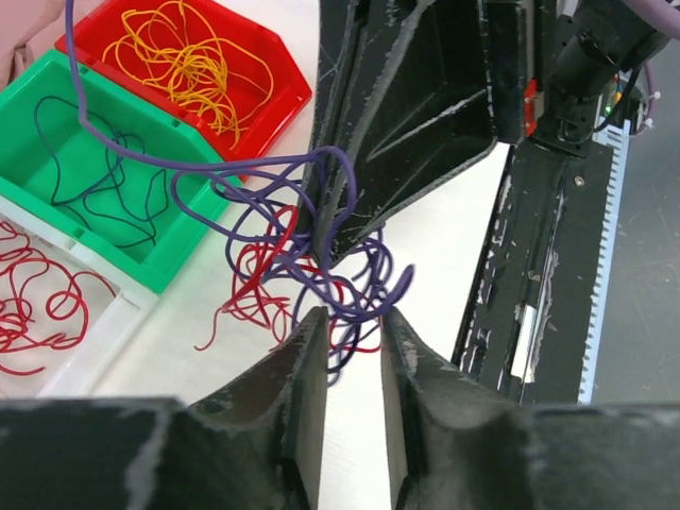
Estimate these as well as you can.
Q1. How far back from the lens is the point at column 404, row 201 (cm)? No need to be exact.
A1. About 16 cm.

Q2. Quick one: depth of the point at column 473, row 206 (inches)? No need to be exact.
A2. About 18 in.

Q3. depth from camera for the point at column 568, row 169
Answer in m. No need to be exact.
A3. About 0.49 m.

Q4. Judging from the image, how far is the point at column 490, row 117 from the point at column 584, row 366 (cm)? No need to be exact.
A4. About 35 cm.

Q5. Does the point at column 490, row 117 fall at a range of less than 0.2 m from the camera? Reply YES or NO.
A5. YES.

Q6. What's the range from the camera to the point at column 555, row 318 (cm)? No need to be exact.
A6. About 43 cm.

